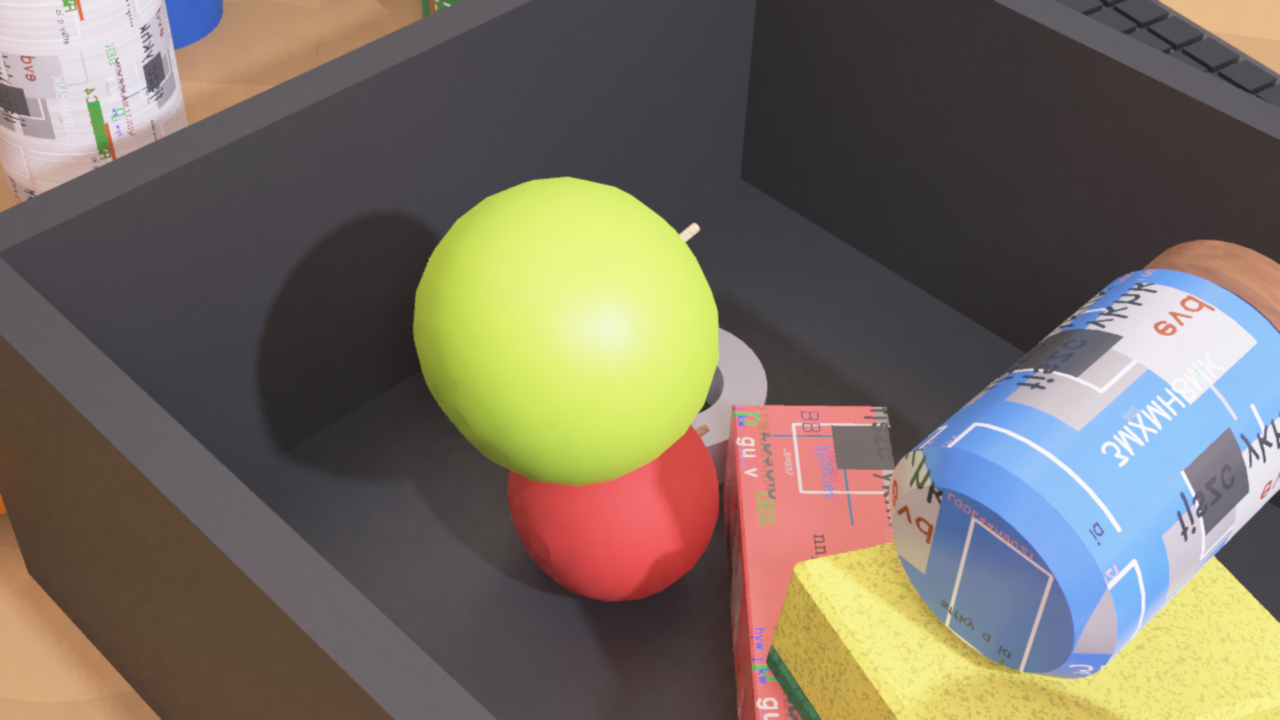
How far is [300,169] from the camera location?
45.1 cm

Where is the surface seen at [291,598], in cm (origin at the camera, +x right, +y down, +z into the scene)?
(-6.8, 4.6, 32.1)

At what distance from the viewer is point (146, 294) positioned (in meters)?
0.434

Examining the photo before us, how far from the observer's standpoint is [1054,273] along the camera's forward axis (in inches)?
20.68

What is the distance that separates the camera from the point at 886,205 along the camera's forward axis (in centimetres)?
56.6

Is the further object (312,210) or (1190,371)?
(312,210)

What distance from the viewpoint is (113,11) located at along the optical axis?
1.768 ft

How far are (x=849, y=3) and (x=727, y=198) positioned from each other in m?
0.099

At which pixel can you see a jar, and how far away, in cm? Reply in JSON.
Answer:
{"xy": [1101, 464], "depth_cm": 33.5}

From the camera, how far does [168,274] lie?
1.431ft

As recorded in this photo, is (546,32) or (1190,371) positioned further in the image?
(546,32)

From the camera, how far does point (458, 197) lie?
0.505 meters

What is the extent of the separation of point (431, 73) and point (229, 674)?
184mm

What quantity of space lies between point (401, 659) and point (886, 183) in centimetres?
30.4

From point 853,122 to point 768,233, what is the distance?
0.056m

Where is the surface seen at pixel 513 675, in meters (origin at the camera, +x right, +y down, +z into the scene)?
(-0.035, 0.086, 0.451)

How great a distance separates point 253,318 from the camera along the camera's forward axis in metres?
0.468

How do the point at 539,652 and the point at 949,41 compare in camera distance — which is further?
the point at 949,41
